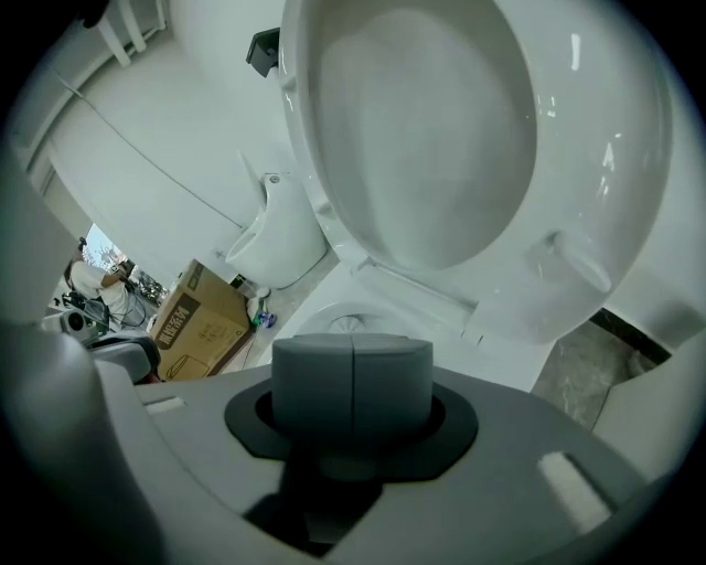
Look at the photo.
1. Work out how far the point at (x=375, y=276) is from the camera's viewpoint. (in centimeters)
25.2 cm
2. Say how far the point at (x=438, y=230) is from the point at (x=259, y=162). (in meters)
1.510 m
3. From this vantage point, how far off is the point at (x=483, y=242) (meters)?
0.103 m
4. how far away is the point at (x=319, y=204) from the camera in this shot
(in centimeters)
24.6 cm
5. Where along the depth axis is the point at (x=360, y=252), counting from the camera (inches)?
10.8 in
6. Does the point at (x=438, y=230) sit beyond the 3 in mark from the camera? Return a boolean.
true
